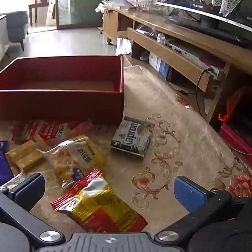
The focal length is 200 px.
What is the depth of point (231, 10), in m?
0.549
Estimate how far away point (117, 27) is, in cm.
135.4
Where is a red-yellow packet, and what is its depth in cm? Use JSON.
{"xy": [100, 204], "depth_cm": 21.8}
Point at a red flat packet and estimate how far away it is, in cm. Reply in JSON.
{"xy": [52, 130], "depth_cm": 33.7}
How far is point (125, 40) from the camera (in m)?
1.191
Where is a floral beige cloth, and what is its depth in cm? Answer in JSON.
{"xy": [164, 172], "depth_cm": 28.8}
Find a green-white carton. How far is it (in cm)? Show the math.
Pixel: (132, 136)
Opposite edges: (115, 130), (150, 141)
Size in pixels = sqrt((150 - 115)**2 + (141 - 130)**2) = 37 px
Actual size ~ 6.0 cm
Distance = focal length * actual size / size in pixels = 200 * 6.0 / 37 = 32.4 cm
